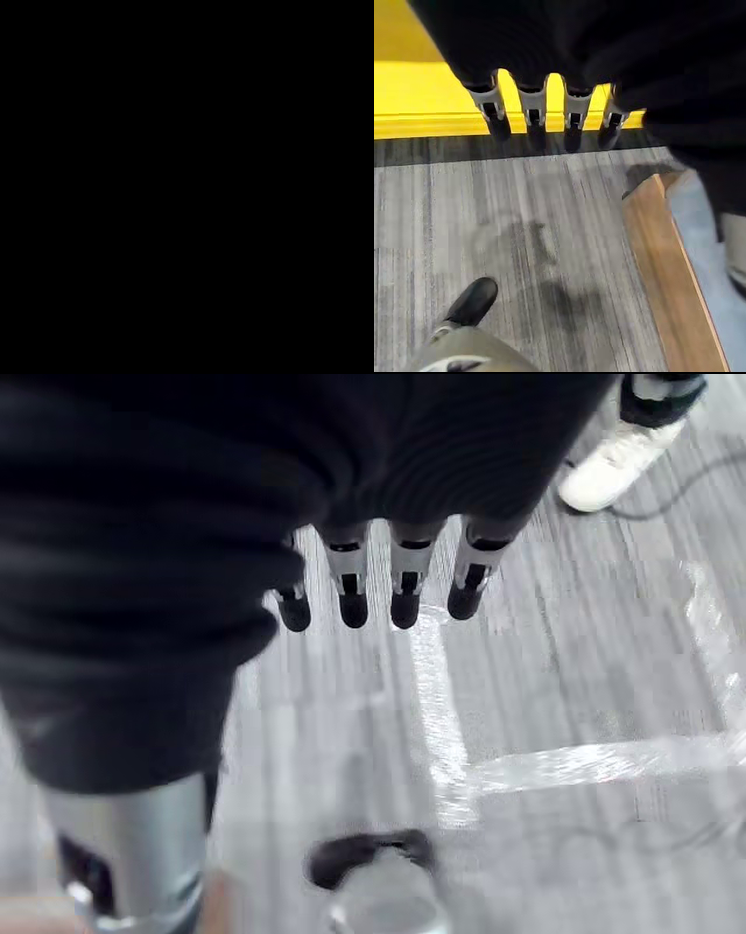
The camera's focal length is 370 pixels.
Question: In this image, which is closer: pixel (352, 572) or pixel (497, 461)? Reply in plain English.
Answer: Of pixel (352, 572) and pixel (497, 461), the one in front from the camera's view is pixel (497, 461).

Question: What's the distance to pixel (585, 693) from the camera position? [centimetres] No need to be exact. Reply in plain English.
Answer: The depth of pixel (585, 693) is 58 cm.

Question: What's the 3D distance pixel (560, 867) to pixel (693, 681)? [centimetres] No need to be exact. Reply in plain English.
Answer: Pixel (693, 681) lies at a distance from pixel (560, 867) of about 36 cm.

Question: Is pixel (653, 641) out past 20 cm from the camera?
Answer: Yes

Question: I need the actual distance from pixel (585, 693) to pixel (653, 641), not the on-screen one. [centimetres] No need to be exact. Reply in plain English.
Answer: The actual distance between pixel (585, 693) and pixel (653, 641) is close to 14 cm.

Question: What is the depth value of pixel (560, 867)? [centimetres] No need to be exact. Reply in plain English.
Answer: Seen from the camera, pixel (560, 867) lies at a depth of 54 cm.

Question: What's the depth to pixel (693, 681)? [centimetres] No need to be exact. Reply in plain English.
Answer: From the lens, pixel (693, 681) is about 59 cm away.

